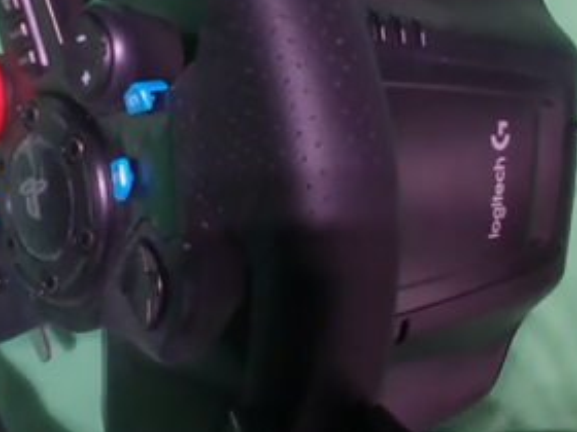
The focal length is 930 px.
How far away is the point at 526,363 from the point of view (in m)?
0.506

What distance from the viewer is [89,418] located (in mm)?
470

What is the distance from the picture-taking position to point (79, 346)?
46.3 cm

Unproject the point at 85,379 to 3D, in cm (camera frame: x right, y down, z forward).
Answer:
(-10.3, 8.4, 46.6)

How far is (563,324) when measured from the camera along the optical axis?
1.661 feet

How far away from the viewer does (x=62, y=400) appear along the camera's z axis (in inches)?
18.33

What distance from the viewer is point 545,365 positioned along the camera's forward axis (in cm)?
50.8

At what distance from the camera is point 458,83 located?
34.2 centimetres

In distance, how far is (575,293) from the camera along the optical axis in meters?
0.504

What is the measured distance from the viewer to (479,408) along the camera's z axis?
1.653ft

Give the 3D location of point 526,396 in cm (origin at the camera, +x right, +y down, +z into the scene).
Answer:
(12.2, 9.4, 50.9)
